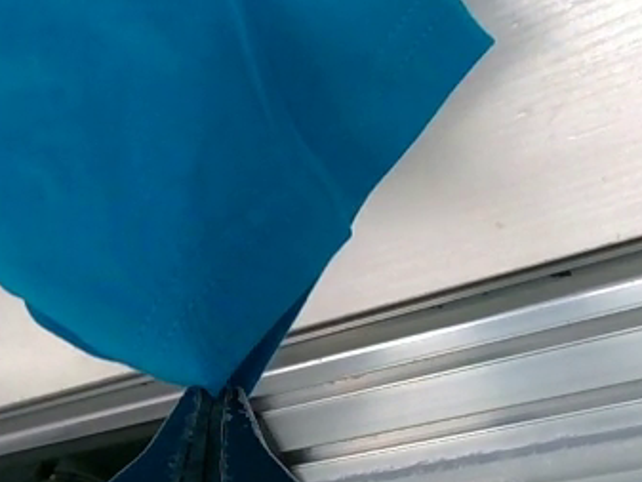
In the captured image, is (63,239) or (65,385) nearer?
(63,239)

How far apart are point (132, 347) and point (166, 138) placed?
0.073 meters

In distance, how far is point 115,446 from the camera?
0.313 m

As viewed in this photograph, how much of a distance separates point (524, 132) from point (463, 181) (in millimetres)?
24

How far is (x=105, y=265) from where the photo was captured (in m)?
0.251

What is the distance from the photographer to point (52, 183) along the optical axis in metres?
0.248

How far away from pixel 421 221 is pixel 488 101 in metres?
0.044

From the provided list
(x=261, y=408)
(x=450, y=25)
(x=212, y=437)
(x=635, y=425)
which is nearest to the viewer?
(x=212, y=437)

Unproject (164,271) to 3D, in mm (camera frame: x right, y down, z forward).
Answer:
(-53, 10, 246)

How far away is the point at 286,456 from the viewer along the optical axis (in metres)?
0.306

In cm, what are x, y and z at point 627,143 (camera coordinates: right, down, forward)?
(9.0, -2.8, 22.7)

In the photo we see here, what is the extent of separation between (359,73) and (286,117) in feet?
0.083

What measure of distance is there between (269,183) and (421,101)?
0.052 metres

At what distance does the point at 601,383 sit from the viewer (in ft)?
0.861

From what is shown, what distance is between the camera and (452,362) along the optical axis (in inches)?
10.64

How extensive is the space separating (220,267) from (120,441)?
0.120m

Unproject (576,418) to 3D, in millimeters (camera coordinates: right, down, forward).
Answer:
(91, 64, 271)

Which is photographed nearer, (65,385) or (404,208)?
(404,208)

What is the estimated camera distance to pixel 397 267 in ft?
0.846

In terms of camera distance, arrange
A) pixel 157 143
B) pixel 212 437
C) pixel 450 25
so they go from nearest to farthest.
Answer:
pixel 212 437
pixel 450 25
pixel 157 143

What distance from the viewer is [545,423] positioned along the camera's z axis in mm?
274

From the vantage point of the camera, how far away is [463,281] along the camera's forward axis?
25.6 cm

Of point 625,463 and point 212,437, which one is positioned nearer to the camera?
point 212,437
